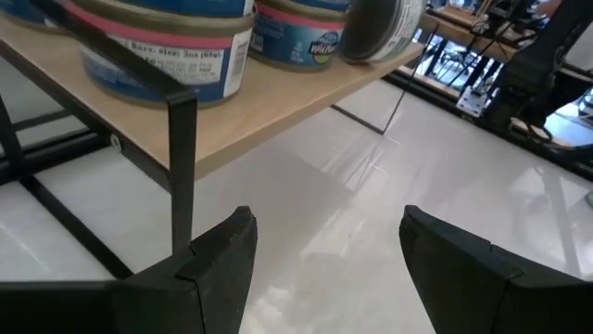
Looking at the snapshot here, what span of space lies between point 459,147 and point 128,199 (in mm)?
547

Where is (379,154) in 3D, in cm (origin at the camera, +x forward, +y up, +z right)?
(47.1, 2.4, 12.6)

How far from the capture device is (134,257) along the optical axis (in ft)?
0.82

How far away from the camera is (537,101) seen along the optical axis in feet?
1.89

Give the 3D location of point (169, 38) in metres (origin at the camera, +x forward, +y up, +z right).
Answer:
(0.126, 0.056, -0.055)

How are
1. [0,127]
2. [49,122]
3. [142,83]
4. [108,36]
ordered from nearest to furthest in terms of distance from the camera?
[142,83] < [108,36] < [0,127] < [49,122]

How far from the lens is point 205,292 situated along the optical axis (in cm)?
6.3

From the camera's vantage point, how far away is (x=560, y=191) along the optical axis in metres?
0.53

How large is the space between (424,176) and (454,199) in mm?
52

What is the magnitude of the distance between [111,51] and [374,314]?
0.27 m

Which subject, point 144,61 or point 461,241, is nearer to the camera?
point 461,241

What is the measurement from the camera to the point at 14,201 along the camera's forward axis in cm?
26.3

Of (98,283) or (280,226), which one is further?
(280,226)

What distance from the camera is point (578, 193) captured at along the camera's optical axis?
53.7 centimetres

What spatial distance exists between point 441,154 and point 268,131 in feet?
1.46

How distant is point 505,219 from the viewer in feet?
1.39

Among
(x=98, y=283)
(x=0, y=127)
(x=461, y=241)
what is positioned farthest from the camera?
(x=0, y=127)

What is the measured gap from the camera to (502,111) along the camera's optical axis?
24.39 inches

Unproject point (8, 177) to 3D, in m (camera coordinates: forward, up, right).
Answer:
(0.274, -0.007, -0.268)

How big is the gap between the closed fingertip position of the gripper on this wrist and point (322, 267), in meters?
0.20

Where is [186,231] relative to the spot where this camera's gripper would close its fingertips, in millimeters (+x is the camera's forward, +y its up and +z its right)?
(39, -12, -66)

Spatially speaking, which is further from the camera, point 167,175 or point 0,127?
point 0,127

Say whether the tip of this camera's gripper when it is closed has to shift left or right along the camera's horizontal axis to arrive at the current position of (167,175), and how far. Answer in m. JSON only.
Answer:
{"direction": "left", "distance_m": 0.064}

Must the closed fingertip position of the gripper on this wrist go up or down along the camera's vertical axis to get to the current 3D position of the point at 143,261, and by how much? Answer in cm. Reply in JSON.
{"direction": "down", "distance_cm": 5.8}

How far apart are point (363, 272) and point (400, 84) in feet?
1.80

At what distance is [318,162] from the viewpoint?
417mm

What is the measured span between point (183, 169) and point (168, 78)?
0.117ft
